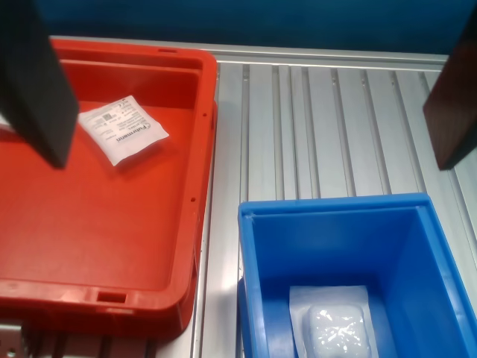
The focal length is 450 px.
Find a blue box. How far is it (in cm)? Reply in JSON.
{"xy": [417, 254], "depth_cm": 35.9}
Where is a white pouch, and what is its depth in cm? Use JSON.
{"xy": [336, 329], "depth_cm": 38.5}
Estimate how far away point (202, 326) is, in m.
0.417
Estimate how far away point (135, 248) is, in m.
0.454
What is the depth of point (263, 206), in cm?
34.4
